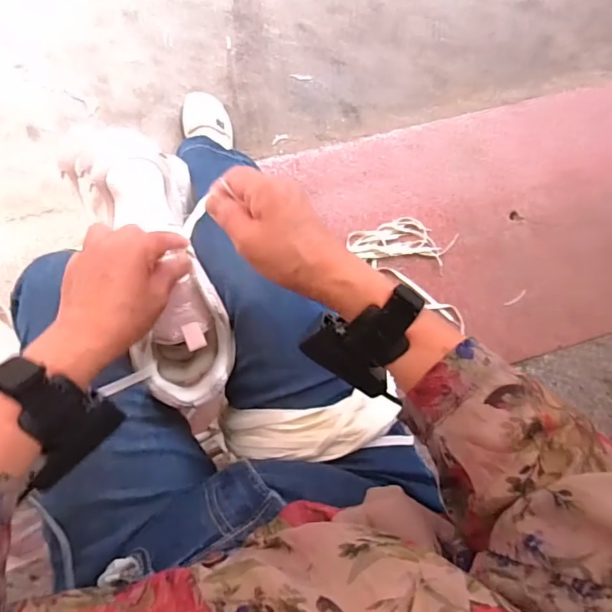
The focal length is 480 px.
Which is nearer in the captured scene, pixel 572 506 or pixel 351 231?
pixel 572 506

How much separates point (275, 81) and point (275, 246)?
28.61 inches

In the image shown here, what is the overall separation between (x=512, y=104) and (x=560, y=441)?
879mm

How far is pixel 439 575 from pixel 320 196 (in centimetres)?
76.7

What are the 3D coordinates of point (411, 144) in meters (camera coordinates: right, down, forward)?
(0.206, -0.315, 0.935)

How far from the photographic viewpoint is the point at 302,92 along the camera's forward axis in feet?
3.05

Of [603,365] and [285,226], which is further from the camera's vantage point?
[603,365]

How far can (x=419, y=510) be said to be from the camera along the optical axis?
1.021ft

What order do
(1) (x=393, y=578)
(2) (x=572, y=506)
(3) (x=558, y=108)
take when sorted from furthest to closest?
(3) (x=558, y=108) → (2) (x=572, y=506) → (1) (x=393, y=578)

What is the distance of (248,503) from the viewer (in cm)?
33.9

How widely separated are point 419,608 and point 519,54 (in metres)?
1.13

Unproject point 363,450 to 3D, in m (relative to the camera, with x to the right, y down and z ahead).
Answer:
(0.053, 0.132, 0.437)

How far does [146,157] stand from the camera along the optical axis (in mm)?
457

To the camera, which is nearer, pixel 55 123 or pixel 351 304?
pixel 351 304

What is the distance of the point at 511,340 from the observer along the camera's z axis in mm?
958

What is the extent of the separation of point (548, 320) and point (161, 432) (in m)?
0.85

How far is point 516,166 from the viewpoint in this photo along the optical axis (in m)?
0.98

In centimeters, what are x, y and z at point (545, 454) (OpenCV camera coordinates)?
(13.4, 8.3, 26.9)

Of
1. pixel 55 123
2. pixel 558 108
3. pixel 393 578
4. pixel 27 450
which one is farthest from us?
pixel 558 108

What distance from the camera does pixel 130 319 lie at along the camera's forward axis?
1.054 ft

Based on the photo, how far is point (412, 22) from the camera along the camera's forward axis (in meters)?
0.97

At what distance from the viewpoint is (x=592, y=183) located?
102.4 centimetres

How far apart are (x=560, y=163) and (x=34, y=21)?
3.562 ft
